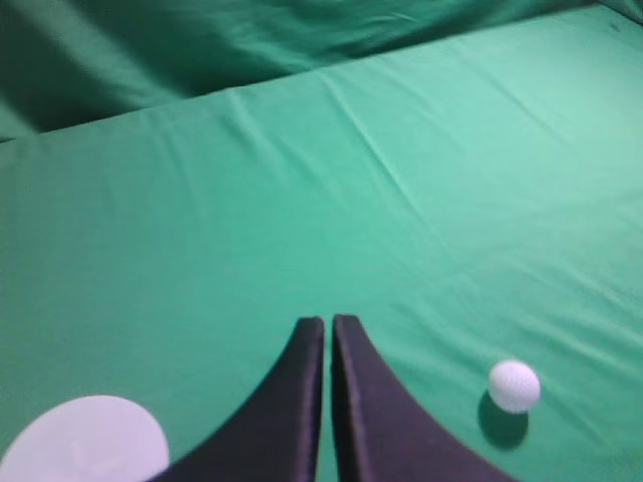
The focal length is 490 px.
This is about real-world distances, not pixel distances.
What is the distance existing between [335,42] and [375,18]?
6.9 cm

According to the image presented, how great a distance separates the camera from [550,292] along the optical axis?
48.9 centimetres

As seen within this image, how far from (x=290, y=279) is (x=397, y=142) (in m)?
0.242

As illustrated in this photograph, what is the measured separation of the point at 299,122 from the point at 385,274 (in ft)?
0.823

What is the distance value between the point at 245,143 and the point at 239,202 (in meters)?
0.097

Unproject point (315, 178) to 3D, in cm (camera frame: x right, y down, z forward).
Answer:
(-0.6, -5.4, 57.8)

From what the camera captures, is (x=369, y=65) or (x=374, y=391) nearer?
(x=374, y=391)

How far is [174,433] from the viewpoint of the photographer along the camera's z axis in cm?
39.7

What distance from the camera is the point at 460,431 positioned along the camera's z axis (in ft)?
1.325

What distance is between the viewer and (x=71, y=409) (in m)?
0.395

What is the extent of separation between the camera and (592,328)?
0.465 meters

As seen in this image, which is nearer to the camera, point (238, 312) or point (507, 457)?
point (507, 457)

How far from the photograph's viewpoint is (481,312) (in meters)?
0.473

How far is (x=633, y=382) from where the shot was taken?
43.4cm

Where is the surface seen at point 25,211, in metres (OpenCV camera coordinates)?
(-0.316, -0.014, 0.533)

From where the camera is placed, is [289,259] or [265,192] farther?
[265,192]

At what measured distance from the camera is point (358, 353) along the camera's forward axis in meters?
0.097

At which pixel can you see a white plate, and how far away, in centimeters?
[86,442], 38.3 centimeters
